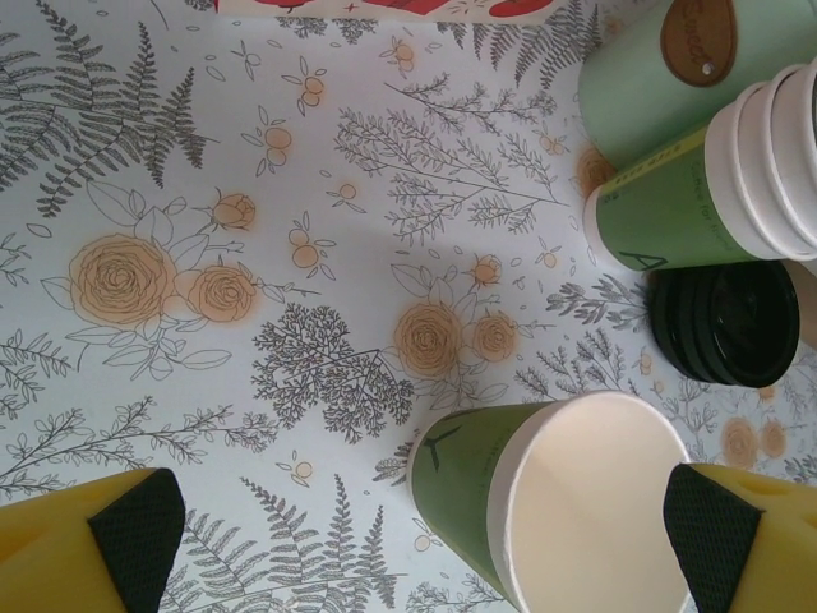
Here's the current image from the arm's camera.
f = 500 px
Estimate the straight-line distance from the gripper tips to the cup at 557,511. [millimeters] Answer: 173 millimetres.
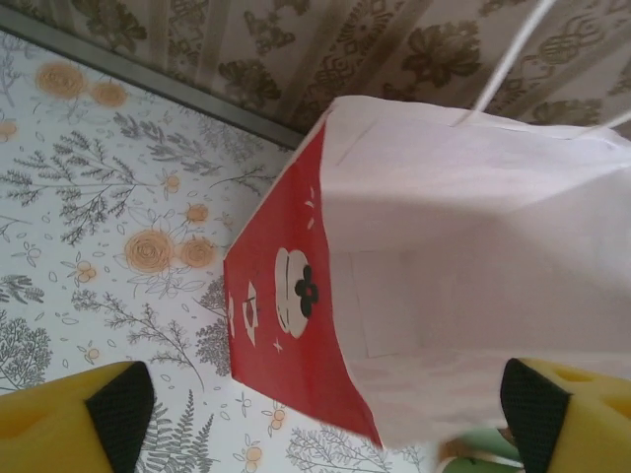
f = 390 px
Estimate the straight-line distance from the gripper tips to the paper bag at 421,250. [millimeters] Answer: 352 millimetres.
